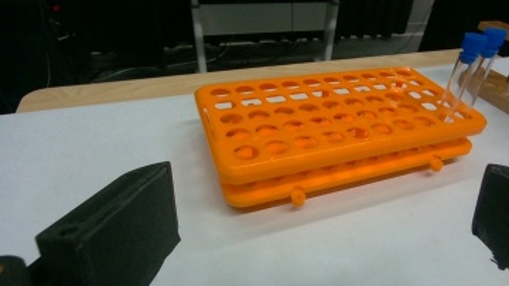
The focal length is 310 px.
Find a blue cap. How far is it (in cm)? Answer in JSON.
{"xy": [472, 43], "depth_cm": 23.1}
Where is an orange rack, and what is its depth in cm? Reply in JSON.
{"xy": [308, 133], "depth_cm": 23.7}
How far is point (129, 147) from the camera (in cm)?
28.2
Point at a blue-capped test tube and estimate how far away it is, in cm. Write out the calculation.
Pixel: (454, 95)
Endpoints: (447, 119), (479, 34)
Span in pixels = sqrt((479 - 447)^2 + (119 - 34)^2) = 91 px
True span ≈ 7.2 cm
Distance = focal length * true span / span in pixels = 310 * 7.2 / 91 = 24.5 cm
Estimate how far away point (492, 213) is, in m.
0.080
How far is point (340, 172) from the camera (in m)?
0.245
